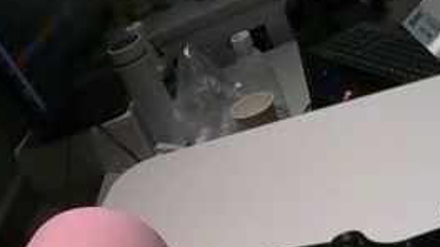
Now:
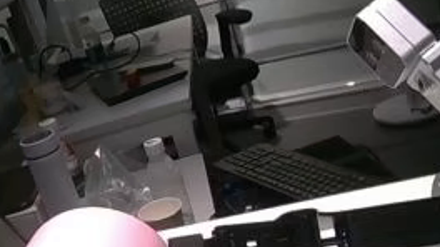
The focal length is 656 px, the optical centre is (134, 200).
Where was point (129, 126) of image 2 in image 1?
[220, 18]
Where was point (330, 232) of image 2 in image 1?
moved
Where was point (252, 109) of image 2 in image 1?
out of view
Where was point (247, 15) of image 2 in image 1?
out of view
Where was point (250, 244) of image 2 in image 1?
moved
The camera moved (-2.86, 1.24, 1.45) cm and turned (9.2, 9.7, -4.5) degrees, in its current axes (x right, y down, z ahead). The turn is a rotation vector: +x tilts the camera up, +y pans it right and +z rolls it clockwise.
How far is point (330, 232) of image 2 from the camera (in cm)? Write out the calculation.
Same point in image 1: it moved, so can't triangulate
Estimated depth ≈ 35.0 cm
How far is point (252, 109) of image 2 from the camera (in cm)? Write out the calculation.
Same point in image 1: out of view, so can't triangulate
Estimated depth ≈ 346.4 cm
